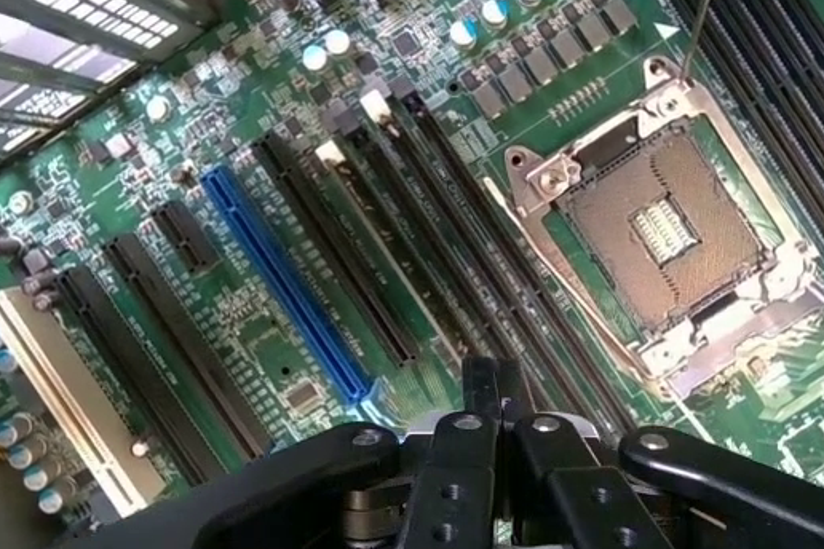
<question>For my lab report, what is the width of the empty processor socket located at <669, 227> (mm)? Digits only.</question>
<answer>48</answer>
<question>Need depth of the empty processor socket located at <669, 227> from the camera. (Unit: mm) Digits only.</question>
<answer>213</answer>
